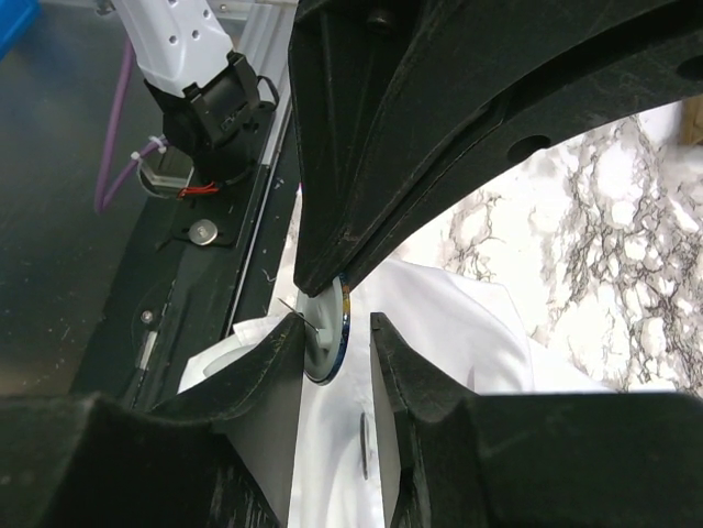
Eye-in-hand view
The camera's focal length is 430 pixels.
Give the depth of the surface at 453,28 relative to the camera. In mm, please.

63 mm, roughly.

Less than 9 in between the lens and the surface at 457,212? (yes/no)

No

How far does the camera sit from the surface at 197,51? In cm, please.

Depth: 33.1 cm.

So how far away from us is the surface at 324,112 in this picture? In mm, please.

About 127 mm from the camera.

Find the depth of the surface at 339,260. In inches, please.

Approximately 4.8 in.

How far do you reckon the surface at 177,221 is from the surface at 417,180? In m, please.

Roughly 0.413 m.

